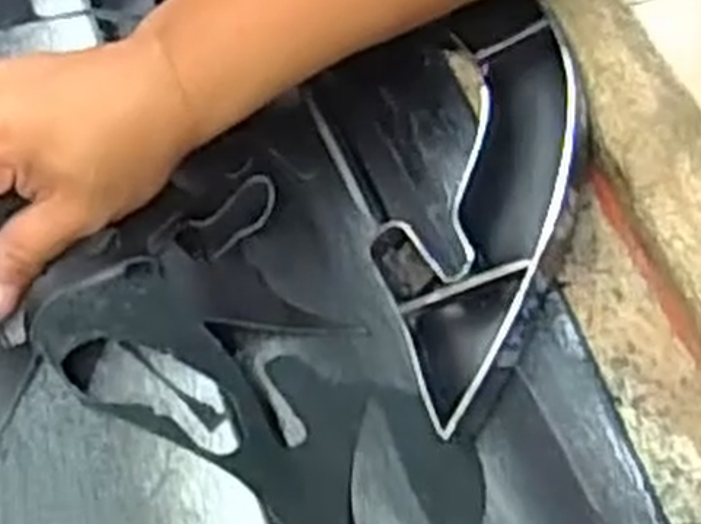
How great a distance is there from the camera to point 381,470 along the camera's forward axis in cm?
48.5

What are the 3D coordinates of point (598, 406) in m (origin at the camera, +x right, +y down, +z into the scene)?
(0.099, 0.058, 0.453)

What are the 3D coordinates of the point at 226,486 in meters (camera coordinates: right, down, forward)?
(-0.047, 0.086, 0.445)

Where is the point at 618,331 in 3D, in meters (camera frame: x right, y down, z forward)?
(0.112, 0.029, 0.476)

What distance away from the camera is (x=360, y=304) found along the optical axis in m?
0.505

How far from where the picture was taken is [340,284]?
20.07 inches

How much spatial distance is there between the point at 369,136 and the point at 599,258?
4.76 inches

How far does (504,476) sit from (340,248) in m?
0.125

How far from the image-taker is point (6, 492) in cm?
45.7

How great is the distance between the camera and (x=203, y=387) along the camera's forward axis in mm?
461

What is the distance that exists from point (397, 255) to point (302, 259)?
0.168 ft

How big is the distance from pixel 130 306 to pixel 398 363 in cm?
11.6

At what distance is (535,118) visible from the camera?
0.484 meters

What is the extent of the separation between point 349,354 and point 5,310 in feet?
0.465

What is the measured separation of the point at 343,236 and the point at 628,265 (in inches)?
4.98

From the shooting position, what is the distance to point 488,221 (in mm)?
490

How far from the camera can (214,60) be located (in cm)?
44.4

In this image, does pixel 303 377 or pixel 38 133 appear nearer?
pixel 38 133

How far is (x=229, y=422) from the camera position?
456mm
